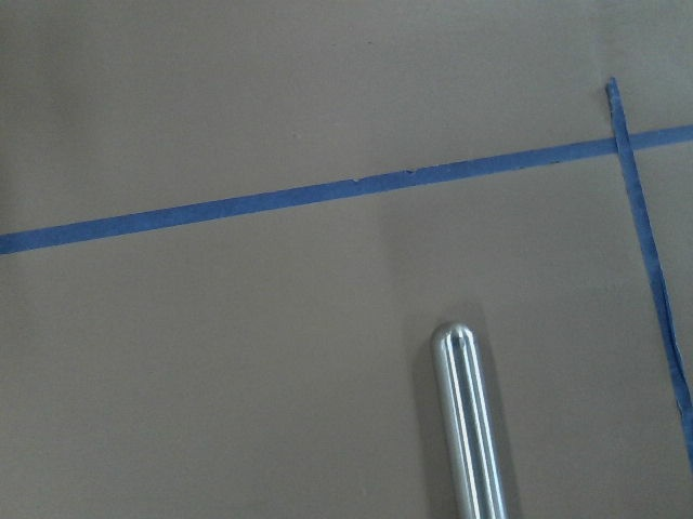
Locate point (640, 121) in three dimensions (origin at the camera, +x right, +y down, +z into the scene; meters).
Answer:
(0.179, -0.086, 0.306)

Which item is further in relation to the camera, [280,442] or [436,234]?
[436,234]

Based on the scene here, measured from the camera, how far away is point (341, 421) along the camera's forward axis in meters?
0.266

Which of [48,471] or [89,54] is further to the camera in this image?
[89,54]

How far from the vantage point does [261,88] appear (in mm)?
279

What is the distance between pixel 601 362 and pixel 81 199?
0.298 meters

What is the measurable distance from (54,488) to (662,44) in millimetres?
427

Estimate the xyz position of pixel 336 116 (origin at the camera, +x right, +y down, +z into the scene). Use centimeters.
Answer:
(-0.6, -8.2, 28.2)

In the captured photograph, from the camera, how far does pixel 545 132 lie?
297 mm

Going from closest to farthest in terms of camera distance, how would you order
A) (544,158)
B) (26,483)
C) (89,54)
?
(26,483) < (89,54) < (544,158)

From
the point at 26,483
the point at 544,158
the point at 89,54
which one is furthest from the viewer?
the point at 544,158

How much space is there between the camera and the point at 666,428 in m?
0.289

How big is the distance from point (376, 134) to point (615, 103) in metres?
0.150

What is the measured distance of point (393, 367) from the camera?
273 mm

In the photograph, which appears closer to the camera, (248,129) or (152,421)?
(152,421)

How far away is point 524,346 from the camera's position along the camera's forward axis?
0.927ft

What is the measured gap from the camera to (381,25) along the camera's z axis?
291 millimetres

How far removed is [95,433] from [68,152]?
0.474ft

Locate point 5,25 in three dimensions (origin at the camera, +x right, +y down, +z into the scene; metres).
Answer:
(-0.181, -0.126, 0.265)

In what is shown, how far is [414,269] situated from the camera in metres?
0.279

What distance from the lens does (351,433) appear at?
266 mm

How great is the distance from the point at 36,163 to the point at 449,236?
22.3cm

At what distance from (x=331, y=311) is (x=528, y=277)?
0.114 metres
